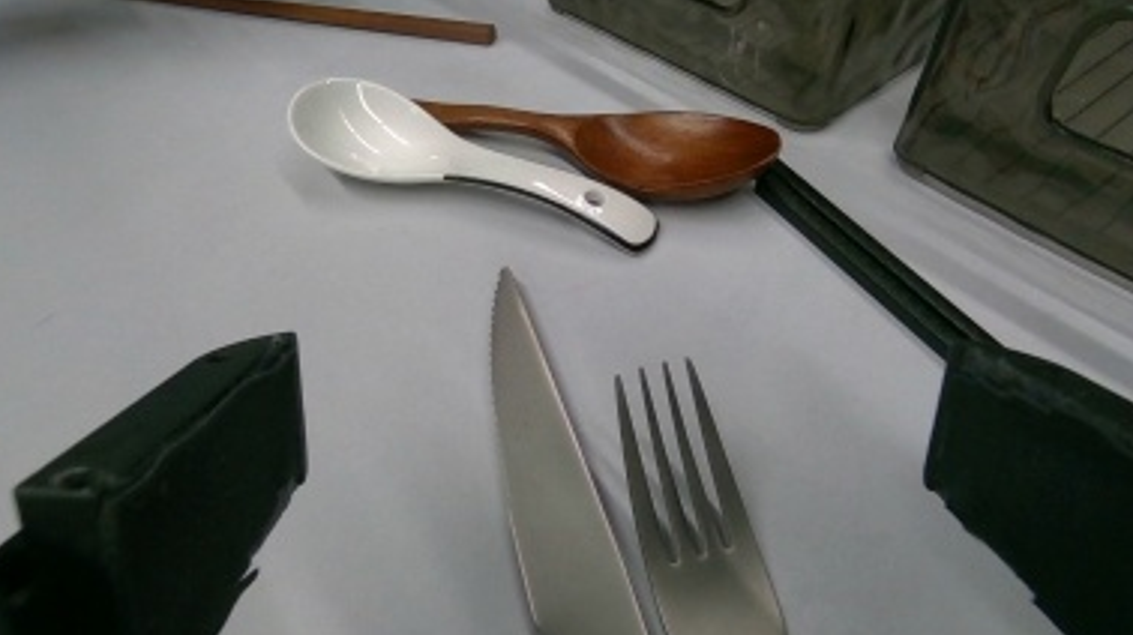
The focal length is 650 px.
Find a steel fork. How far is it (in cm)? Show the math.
Location: (705, 564)
Opposite edges: (638, 540), (741, 505)
Size in the image = √((741 − 638)² + (540 − 505)²) = 109 px
True size ≈ 2.3 cm
Distance from the camera = focal length × true size / size in the image = 650 × 2.3 / 109 = 13.7 cm
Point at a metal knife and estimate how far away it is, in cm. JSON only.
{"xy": [585, 612], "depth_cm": 12.8}
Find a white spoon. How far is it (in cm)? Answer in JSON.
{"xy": [361, 127], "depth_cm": 22.9}
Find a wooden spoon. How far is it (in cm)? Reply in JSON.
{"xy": [666, 154], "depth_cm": 20.2}
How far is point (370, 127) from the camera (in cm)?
23.0
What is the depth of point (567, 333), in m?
0.18
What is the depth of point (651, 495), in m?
0.15
